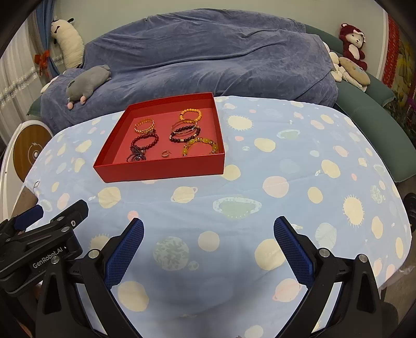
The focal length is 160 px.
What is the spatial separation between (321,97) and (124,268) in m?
1.23

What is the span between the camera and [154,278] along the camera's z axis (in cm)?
17.7

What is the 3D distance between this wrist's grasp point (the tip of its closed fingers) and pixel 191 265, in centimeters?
10.6

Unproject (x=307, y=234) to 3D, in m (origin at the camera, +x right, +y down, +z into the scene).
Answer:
(0.151, 0.091, 0.200)

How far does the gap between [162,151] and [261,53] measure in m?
1.14

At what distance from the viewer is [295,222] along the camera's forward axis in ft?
0.71

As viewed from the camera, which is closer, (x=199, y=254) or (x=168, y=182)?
(x=199, y=254)

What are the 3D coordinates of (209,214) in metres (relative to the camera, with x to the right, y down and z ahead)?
(0.001, 0.059, 0.235)

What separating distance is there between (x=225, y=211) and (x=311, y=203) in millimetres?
149

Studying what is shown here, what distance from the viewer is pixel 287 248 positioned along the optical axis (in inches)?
3.17

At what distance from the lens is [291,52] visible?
0.84 m

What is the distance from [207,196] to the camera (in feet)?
0.84

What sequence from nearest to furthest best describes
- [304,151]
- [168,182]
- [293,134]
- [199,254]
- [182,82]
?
[199,254]
[168,182]
[304,151]
[293,134]
[182,82]

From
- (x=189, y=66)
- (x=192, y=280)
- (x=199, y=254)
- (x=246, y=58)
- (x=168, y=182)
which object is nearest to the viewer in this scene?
(x=192, y=280)

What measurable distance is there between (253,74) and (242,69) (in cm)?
10.2

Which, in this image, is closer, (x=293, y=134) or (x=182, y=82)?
(x=293, y=134)

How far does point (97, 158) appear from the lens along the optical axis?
0.26 metres

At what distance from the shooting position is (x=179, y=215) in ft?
0.78

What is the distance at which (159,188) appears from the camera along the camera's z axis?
0.881 feet

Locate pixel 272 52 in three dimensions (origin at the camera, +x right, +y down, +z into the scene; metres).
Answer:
(0.471, -0.915, 0.878)

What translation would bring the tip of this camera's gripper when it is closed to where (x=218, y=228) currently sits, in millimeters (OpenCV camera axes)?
(12, 40, 91)

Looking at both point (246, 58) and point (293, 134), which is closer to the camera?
point (293, 134)

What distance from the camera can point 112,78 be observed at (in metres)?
0.98

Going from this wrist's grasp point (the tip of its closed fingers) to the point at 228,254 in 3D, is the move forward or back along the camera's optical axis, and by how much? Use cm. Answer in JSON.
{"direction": "forward", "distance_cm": 6.7}

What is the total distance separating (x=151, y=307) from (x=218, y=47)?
137.6 cm

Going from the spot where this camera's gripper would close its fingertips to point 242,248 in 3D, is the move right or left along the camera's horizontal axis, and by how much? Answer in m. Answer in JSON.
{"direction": "right", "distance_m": 0.044}

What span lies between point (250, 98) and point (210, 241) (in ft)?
1.44
